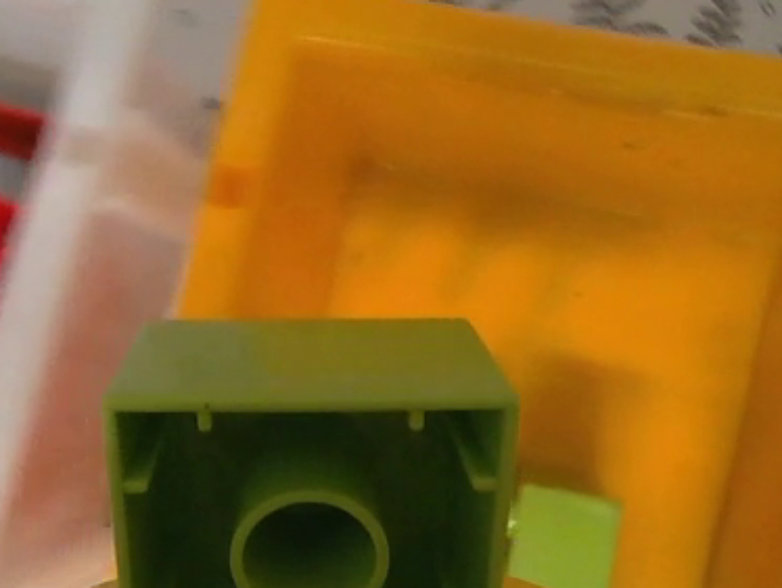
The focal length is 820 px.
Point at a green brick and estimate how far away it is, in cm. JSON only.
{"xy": [312, 471], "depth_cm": 6.2}
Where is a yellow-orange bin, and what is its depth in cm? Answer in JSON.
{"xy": [693, 241], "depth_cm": 18.3}
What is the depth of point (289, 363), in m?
0.063
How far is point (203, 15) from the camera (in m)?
0.217
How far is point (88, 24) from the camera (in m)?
0.137
